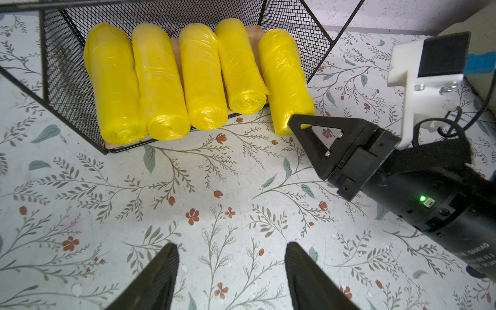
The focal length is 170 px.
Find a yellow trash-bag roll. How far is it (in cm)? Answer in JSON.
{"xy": [161, 88], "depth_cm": 18.5}
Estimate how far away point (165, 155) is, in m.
0.226
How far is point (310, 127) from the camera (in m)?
0.207
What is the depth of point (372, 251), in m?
0.218
